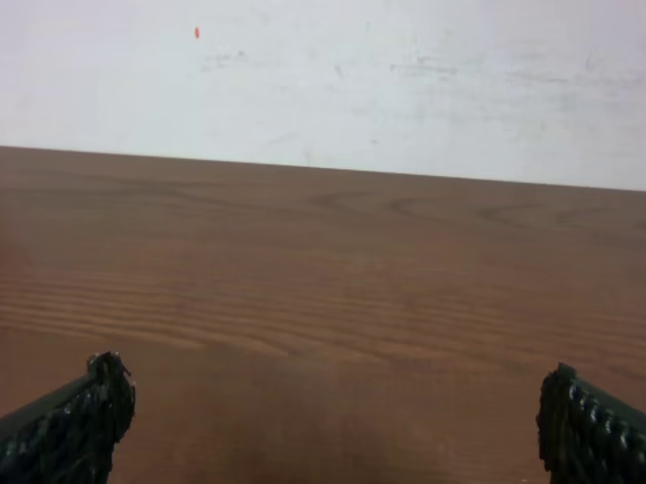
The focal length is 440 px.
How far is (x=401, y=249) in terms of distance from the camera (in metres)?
0.447

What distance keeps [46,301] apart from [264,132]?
13.47 inches

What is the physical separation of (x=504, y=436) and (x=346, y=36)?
0.459 metres

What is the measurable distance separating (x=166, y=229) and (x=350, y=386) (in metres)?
0.269

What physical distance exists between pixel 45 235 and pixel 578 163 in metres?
0.652

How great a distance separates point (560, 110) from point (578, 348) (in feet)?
1.151

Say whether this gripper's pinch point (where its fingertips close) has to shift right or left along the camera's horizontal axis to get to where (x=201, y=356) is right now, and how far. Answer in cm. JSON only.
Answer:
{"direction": "left", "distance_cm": 8.9}

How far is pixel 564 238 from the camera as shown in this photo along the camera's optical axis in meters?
0.480

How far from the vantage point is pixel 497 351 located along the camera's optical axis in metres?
0.330

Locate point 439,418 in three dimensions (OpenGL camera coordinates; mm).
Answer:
(75, -114, -279)

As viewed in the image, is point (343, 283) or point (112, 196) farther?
point (112, 196)

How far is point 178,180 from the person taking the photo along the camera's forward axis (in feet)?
1.842

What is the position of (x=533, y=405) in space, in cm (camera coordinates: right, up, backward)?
(14.2, -11.0, -28.9)

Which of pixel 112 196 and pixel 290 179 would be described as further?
pixel 290 179

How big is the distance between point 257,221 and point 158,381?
0.735 ft

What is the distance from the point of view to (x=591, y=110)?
55.0cm

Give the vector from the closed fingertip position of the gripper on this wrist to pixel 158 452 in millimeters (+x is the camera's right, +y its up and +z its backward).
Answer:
(-97, -88, -158)

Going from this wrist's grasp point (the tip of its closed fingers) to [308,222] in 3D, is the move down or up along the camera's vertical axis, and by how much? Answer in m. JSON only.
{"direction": "up", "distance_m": 0.055}

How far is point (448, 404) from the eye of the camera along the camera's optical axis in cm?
28.8

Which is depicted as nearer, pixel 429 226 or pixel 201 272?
pixel 201 272

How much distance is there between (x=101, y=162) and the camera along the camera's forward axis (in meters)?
0.600

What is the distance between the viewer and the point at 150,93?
58.0 centimetres

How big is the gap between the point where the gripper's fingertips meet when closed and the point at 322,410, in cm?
20.0

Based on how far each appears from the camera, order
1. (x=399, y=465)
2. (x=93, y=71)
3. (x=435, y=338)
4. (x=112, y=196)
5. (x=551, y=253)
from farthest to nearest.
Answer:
(x=93, y=71) > (x=112, y=196) > (x=551, y=253) > (x=435, y=338) > (x=399, y=465)

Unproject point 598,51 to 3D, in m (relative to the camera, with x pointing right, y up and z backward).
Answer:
(0.332, 0.230, -0.514)

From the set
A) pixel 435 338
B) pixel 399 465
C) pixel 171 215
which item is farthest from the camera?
pixel 171 215

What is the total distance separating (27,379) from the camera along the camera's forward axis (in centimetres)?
29.2
